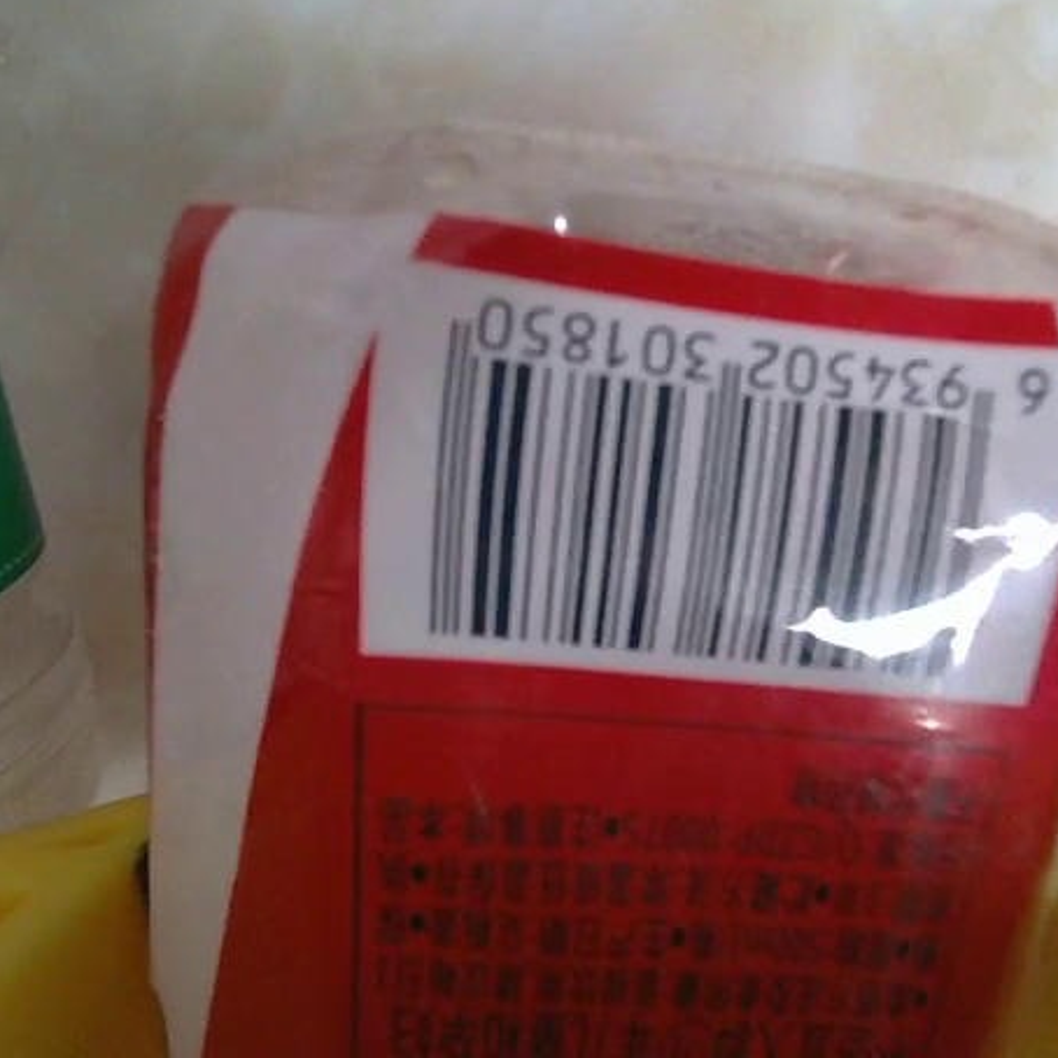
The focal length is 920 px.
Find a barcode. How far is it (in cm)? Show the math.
Location: (642, 516)
Edge pixels: (438, 478), (969, 547)
Size in pixels = √((969 - 438)² + (547 - 478)²) = 535 px
True size ≈ 3.2 cm
Depth = focal length × true size / size in pixels = 920 × 3.2 / 535 = 5.5 cm
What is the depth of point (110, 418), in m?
0.103
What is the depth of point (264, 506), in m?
0.054
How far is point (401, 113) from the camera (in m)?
0.100
